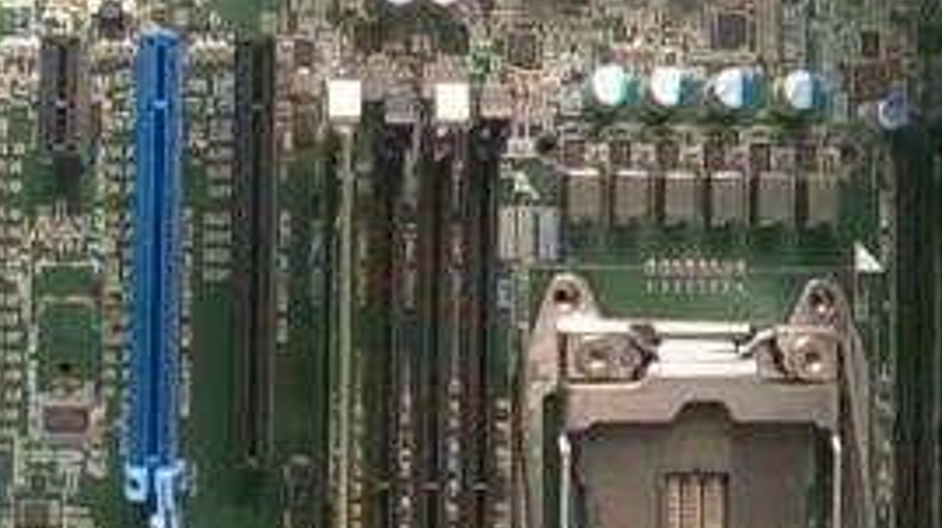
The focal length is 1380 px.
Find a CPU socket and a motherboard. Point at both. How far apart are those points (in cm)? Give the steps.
CPU socket: at (691, 480), depth ≈ 29.7 cm
Motherboard: at (215, 295), depth ≈ 29.9 cm
Difference across the image ≈ 11.0 cm
Depth difference = 29.9 - 29.7 = 0.2 cm
Distance = √(difference across the image² + depth difference²) = √(11.0² + 0.2²) = 11.0 cm
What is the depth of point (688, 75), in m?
0.302
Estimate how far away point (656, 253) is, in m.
0.301
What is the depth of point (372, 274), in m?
0.298
